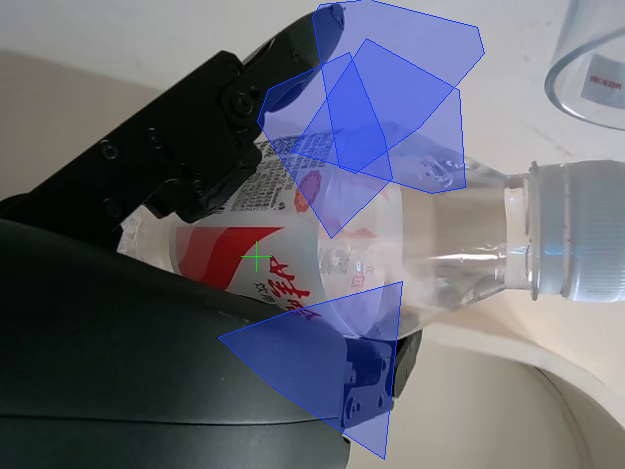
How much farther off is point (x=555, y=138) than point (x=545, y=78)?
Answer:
0.062 m
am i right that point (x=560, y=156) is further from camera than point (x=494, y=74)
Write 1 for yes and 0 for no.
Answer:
1
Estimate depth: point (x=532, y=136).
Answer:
0.337 m
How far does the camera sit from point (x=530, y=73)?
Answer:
0.273 m
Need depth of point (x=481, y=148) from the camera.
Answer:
0.351 m
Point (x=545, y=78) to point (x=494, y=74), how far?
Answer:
0.038 m
